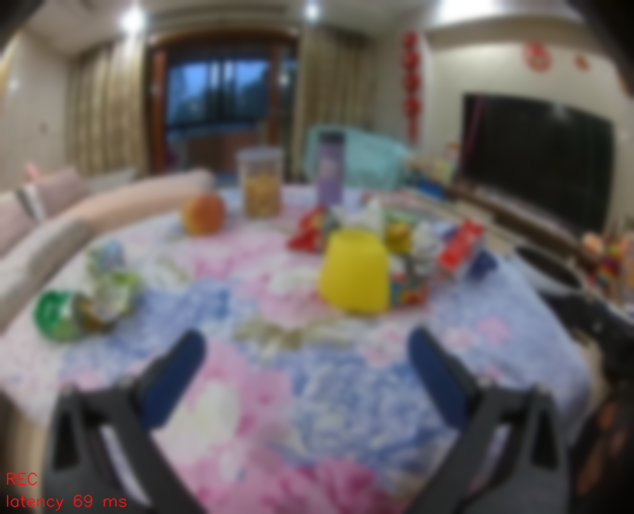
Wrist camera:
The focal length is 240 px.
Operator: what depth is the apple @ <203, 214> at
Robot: ~40.7 cm.
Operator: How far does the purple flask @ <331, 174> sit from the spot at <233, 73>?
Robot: ~379.5 cm.
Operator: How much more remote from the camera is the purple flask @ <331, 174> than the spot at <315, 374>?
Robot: ~33.1 cm.
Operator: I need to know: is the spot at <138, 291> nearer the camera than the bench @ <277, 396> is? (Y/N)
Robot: N.
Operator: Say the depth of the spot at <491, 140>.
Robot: ~111.6 cm.
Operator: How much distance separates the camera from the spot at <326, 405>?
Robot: ~15.6 cm.
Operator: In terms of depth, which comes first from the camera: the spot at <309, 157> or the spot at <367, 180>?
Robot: The spot at <367, 180>.
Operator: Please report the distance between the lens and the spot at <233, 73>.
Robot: ~286.9 cm.
